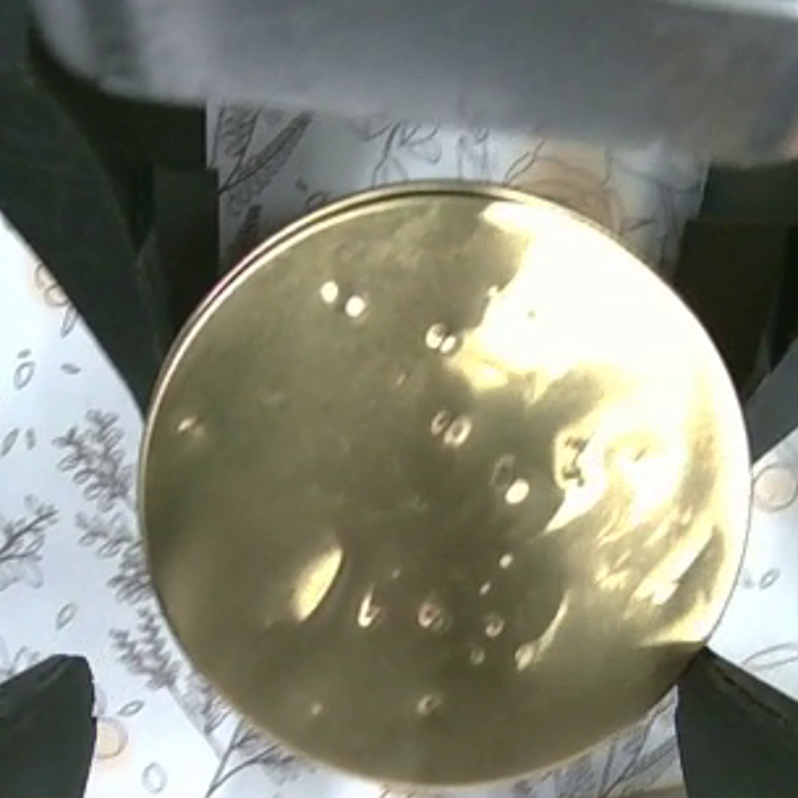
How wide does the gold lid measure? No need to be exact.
8 cm
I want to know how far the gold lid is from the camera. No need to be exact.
13 cm
